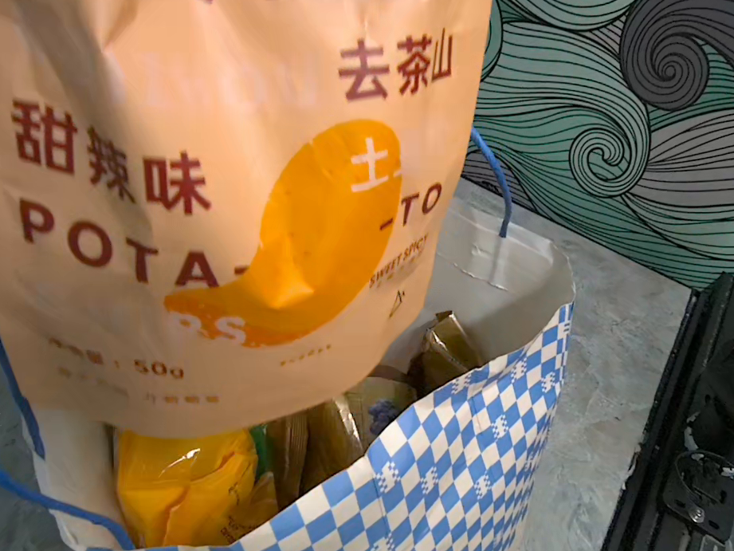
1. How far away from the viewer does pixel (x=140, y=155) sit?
Close to 15.3cm.
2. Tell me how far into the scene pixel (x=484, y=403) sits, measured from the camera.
Roughly 28.0cm.
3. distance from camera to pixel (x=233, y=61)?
Somewhere near 15.7cm.
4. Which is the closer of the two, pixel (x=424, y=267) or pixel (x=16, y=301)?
It's pixel (x=16, y=301).
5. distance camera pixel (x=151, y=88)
14.8cm.
